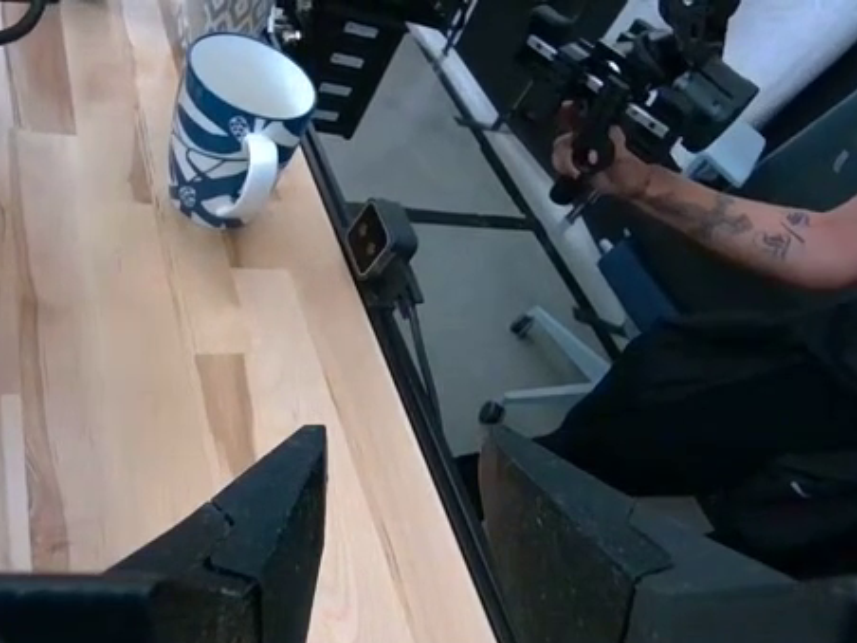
* **finger alignment to the handle @ x=262, y=148:** 2.6 inches to the left, then 1.6 inches up.
* **gripper advance to level with the handle @ x=262, y=148:** 11.0 inches.
